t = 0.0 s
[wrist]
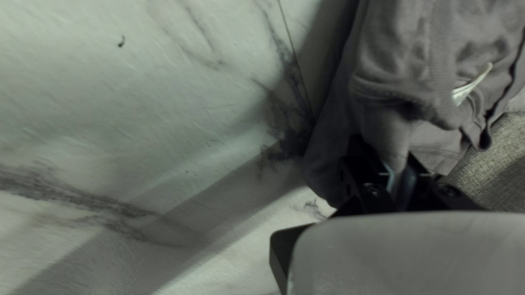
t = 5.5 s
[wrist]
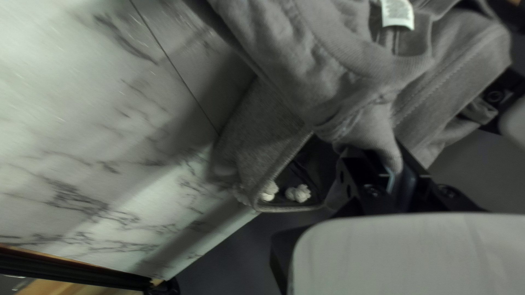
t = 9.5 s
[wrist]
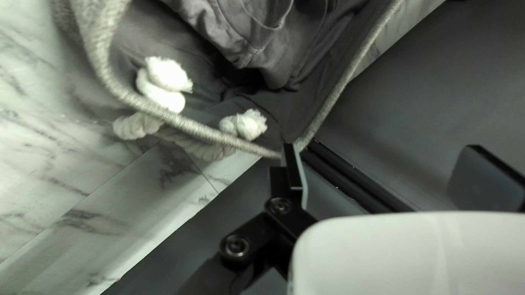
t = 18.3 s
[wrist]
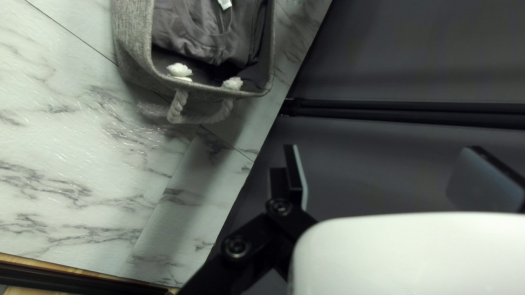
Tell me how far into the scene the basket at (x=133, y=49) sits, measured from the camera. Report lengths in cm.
33.7 cm.

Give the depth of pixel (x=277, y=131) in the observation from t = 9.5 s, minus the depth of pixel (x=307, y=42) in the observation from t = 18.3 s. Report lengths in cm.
-40.1 cm.

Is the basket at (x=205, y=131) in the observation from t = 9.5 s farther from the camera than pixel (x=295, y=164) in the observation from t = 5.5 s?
No.

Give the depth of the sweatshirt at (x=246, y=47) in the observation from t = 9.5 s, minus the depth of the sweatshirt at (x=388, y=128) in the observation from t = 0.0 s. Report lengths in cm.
12.1 cm.

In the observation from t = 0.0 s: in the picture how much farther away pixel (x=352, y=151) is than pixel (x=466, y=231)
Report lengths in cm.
7.4 cm.

